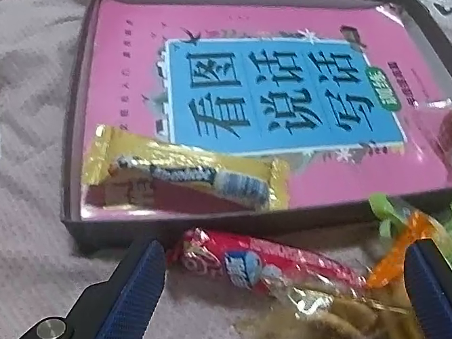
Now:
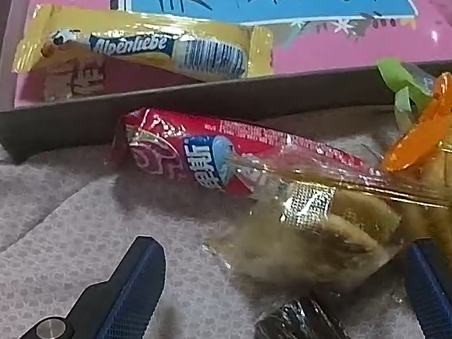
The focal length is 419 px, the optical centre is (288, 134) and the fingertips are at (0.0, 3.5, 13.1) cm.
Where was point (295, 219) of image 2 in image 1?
[304, 316]
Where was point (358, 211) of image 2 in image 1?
[348, 311]
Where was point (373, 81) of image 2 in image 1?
[364, 210]
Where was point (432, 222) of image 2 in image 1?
[400, 320]
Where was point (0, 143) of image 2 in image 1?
[72, 238]
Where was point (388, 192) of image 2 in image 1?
[369, 300]
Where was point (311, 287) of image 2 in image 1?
out of view
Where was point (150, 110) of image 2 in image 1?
[199, 230]
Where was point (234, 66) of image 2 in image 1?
[260, 195]
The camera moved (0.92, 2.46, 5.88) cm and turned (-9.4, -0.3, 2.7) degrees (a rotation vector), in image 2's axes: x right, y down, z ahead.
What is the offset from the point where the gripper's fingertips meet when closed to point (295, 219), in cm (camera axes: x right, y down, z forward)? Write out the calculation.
Match in image 1: (304, 316)
Lens distortion: too large to triangulate
Depth by eye ≈ 11.9 cm
Right of the camera = (x - centre x) · depth / focal length = (295 - 288) · 11.9 / 419 = 0.2 cm
Down from the camera = (y - centre y) · depth / focal length = (219 - 134) · 11.9 / 419 = 2.4 cm
Offset = (right, down, depth) - fingertips = (0.2, 2.4, 11.9) - (0.0, 3.5, 13.1) = (0.2, -1.1, -1.2) cm
Is that point where the fingertips would close? maybe
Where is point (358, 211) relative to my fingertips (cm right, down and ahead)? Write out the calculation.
Match in image 1: (348, 311)
Lens distortion: too large to triangulate
Depth by eye ≈ 12.2 cm
Right of the camera = (x - centre x) · depth / focal length = (358 - 288) · 12.2 / 419 = 2.0 cm
Down from the camera = (y - centre y) · depth / focal length = (211 - 134) · 12.2 / 419 = 2.2 cm
Offset = (right, down, depth) - fingertips = (2.0, 2.2, 12.2) - (0.0, 3.5, 13.1) = (2.0, -1.3, -0.9) cm
Is that point where the fingertips would close? maybe
